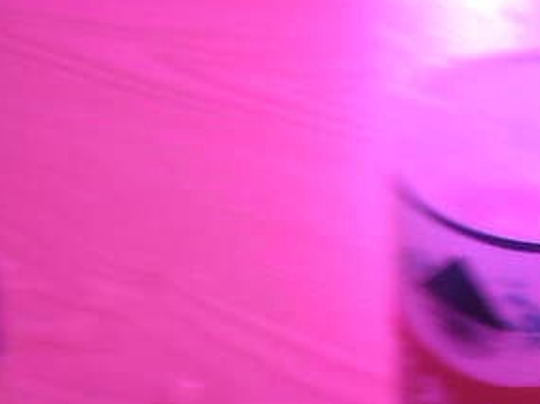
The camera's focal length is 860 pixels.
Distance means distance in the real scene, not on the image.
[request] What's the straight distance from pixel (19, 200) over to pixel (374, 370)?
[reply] 7.0 inches
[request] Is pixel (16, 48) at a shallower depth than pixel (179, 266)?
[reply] no
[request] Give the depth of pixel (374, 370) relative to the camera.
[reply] 11.6 inches
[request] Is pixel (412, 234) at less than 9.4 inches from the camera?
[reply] yes
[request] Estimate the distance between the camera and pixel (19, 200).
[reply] 15.0 inches
